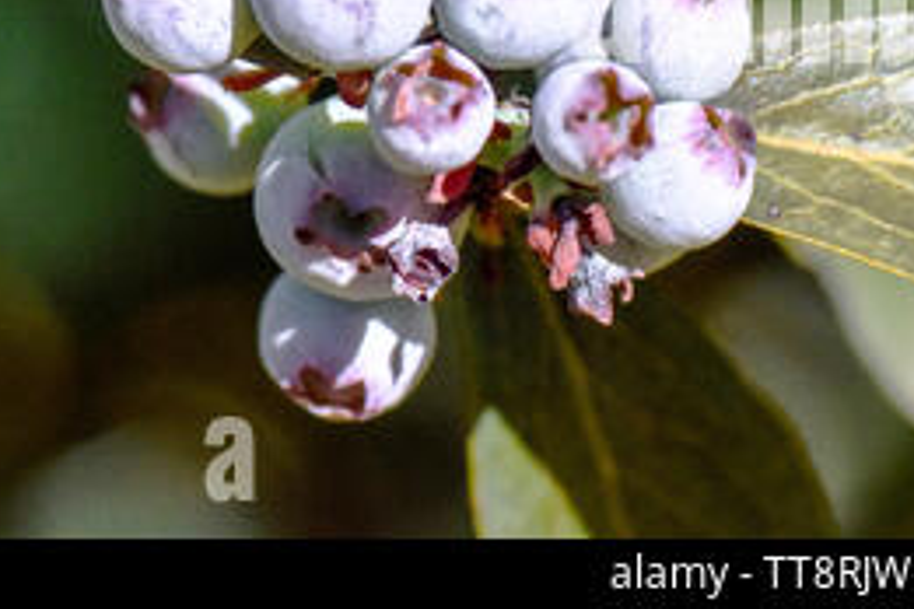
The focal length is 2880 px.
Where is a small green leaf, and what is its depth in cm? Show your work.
Position in the image: (625, 418)
Edge pixels: (464, 316), (828, 530)
Size in pixels = √((828 - 464)² + (530 - 316)²) = 422 px
Actual size ≈ 2.2 cm
Distance = focal length × actual size / size in pixels = 2880 × 2.2 / 422 = 15.0 cm
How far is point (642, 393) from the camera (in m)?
0.152
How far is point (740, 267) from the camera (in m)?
0.192
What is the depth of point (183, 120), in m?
0.136
